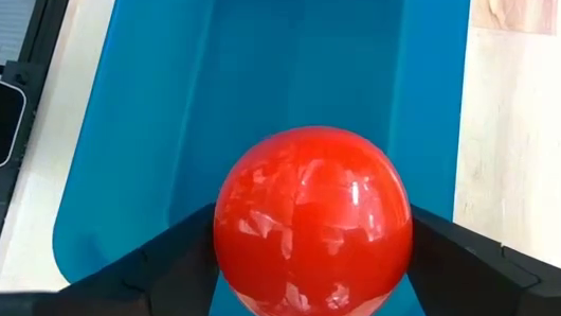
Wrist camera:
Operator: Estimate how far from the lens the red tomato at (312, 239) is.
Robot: Somewhere near 80 mm.
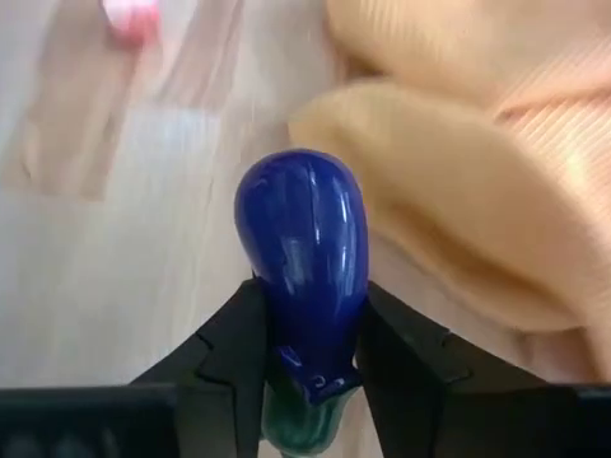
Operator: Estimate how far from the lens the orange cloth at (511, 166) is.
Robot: Somewhere near 132 mm.
